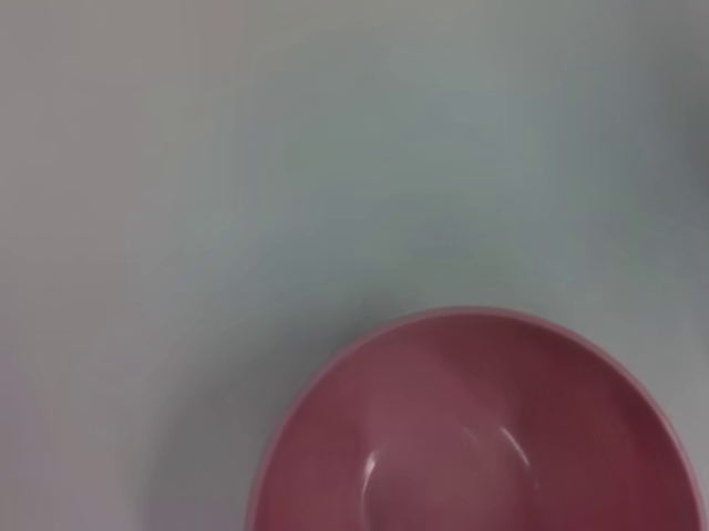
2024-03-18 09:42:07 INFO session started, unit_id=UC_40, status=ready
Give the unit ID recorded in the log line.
UC_40

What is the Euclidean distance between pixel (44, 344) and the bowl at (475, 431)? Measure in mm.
191 mm

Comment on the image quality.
Dim and rather soft, with little detail

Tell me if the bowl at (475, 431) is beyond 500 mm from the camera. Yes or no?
no

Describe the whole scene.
A round, pinkish-red bowl sits at the lower right, partly out of frame, and its inside looks empty where it can be seen. The rest of the view is a plain greyish surface with soft shadows, including one to the left of the bowl.

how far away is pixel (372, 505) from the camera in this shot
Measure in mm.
284 mm

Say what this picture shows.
A pinkish-red bowl seen from above on a plain pale grey surface, cut off by the bottom edge of the picture.

